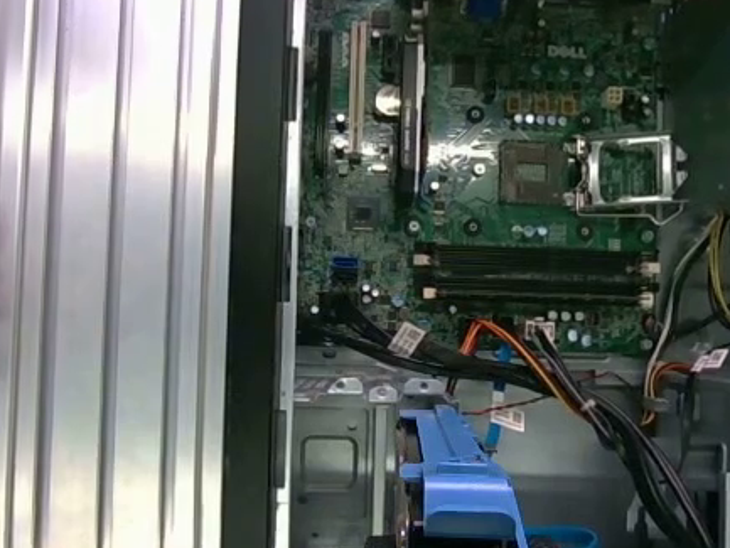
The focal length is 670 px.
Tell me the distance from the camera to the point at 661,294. 43.7 centimetres
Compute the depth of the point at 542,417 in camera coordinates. 44.4 centimetres
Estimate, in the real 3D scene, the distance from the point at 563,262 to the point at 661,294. 7.3 centimetres
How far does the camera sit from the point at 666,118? 44.2 centimetres
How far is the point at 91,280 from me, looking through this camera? 45.2 centimetres
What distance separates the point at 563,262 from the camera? 43.0 centimetres
